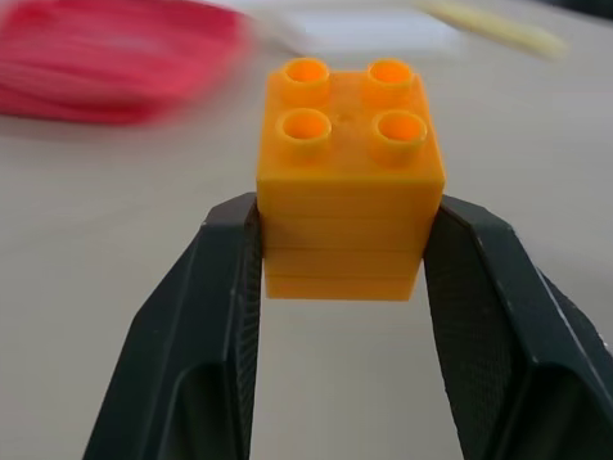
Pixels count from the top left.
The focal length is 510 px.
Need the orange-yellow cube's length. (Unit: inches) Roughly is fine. 2 inches.
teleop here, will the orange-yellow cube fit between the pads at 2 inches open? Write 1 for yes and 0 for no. 1
